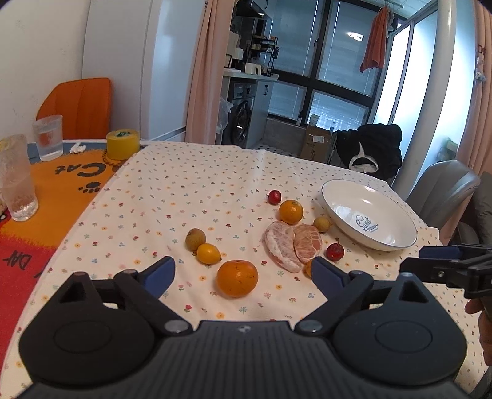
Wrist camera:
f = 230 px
If the image were rotated 90 degrees counterclockwise, would the large orange at <236, 276> be below or above the yellow tape roll?
A. below B. above
B. above
To crop this photo so the yellow tape roll stays in but the large orange at <236, 276> is cut off, which side should I trim from, right or left?
A. left B. right
B. right
First claim: the large orange at <236, 276> is nearer the camera than the yellow tape roll. Second claim: the yellow tape roll is nearer the camera than the large orange at <236, 276>. Which is false, the second claim or the first claim?
A. the first claim B. the second claim
B. the second claim
Suppose the gripper picks items starting from the bottom of the frame and working up. Which of the large orange at <236, 276> or the yellow tape roll does it pick first?
A. the yellow tape roll B. the large orange
B. the large orange
